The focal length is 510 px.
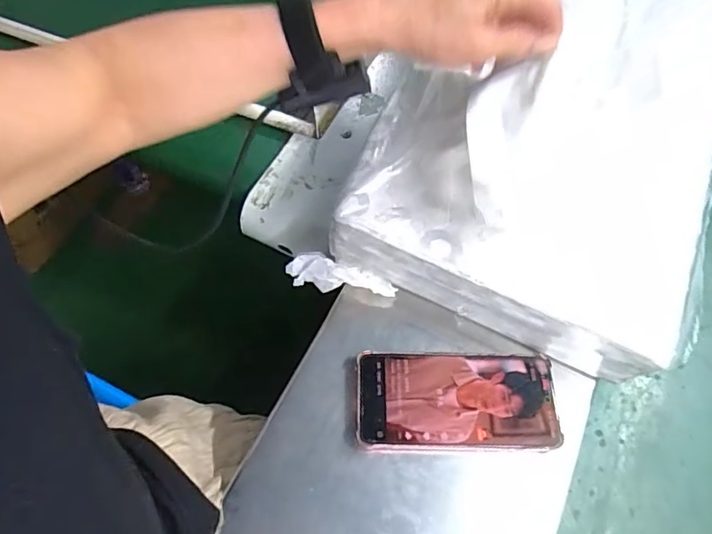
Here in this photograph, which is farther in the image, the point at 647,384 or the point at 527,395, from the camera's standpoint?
the point at 647,384

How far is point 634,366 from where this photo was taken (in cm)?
41.5

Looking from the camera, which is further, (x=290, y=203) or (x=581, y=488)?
(x=290, y=203)

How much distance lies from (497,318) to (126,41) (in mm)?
348

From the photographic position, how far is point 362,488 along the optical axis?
39.8cm

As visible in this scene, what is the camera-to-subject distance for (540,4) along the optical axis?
1.050ft

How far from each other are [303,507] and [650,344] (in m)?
0.296

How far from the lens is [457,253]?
1.399 feet

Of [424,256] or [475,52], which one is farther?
[424,256]

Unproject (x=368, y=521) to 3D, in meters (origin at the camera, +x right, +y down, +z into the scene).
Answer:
(0.009, 0.191, 0.386)

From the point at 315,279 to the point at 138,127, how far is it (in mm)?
226

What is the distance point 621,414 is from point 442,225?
0.235 metres

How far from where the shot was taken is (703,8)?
60.3 cm

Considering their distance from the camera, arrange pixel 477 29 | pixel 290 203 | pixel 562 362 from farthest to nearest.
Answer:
1. pixel 290 203
2. pixel 562 362
3. pixel 477 29

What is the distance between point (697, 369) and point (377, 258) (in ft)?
1.050

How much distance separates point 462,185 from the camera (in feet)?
1.449

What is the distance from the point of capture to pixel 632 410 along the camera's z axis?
0.461m

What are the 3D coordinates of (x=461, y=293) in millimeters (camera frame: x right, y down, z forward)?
(90, 23, 441)

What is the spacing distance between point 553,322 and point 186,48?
1.099 ft

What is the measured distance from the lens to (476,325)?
1.533 feet

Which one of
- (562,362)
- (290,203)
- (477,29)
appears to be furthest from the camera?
(290,203)

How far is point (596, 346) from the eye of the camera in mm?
415

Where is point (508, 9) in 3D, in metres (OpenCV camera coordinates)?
(0.095, -0.160, 0.320)
